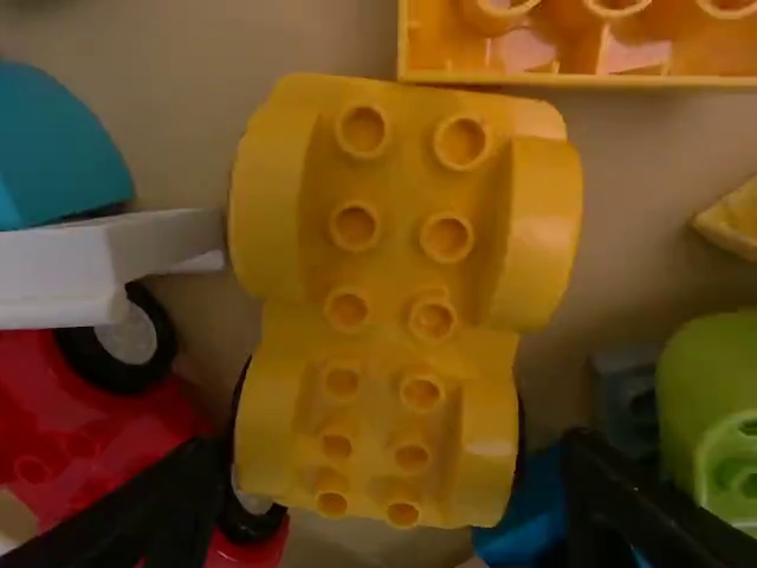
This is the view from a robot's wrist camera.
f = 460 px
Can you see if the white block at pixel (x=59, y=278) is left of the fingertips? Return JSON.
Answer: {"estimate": true}
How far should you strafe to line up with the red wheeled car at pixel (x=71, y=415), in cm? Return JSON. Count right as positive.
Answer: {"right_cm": -7.1}
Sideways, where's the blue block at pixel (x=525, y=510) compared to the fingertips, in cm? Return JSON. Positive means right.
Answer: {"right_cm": 3.3}
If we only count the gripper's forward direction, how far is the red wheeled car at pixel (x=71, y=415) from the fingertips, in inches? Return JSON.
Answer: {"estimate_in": 0.4}
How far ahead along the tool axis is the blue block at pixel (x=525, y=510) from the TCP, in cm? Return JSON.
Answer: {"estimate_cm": 0.7}
